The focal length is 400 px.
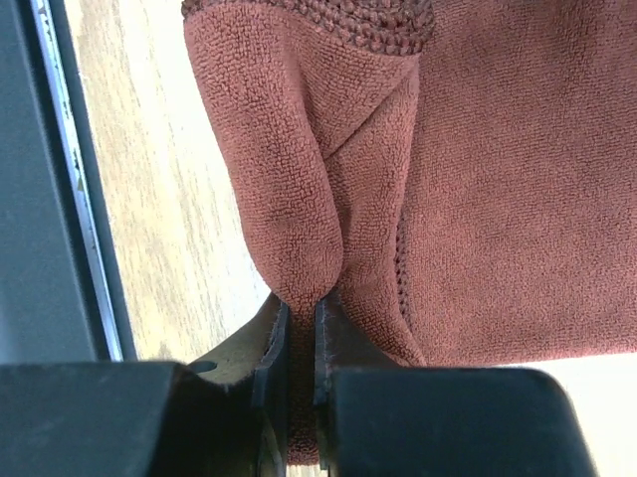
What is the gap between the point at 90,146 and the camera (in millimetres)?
171

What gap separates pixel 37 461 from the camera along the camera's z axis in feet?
0.096

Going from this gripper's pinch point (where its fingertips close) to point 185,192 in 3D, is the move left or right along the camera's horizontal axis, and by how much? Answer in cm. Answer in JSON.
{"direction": "left", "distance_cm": 5.3}

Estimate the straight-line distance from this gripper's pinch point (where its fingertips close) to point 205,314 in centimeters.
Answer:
5.6

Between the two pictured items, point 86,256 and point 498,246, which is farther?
point 86,256

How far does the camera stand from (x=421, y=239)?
147 millimetres

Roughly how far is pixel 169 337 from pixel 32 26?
14.6cm

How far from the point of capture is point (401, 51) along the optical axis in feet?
0.399

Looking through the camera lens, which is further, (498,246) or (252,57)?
(498,246)

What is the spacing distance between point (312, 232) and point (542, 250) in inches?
3.55

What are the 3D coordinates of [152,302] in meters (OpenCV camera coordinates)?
(-0.077, 0.028, 0.180)

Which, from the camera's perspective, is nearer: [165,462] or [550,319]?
[165,462]

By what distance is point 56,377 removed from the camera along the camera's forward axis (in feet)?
0.109

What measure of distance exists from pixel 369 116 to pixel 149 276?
4.74 inches

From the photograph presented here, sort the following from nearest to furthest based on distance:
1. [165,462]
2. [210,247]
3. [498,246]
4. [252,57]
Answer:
[165,462] < [252,57] < [498,246] < [210,247]

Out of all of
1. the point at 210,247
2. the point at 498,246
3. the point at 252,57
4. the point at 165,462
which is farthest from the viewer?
the point at 210,247

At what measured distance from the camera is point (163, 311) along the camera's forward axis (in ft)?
0.591

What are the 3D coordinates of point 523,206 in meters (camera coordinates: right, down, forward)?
(0.075, -0.013, 0.144)

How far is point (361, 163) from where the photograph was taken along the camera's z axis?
0.130 m

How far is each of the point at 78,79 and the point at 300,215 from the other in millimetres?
125

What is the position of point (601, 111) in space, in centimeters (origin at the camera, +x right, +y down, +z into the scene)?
(9.7, -4.5, 13.4)

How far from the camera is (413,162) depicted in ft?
0.467

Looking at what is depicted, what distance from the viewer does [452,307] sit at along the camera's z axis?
150 mm

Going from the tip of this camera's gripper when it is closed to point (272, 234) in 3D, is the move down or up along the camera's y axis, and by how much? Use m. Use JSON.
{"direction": "up", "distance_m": 0.021}

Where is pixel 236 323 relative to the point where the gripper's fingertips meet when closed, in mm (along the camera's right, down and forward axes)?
(-32, 17, 27)

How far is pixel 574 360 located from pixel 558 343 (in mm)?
17

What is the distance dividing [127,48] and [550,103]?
165 millimetres
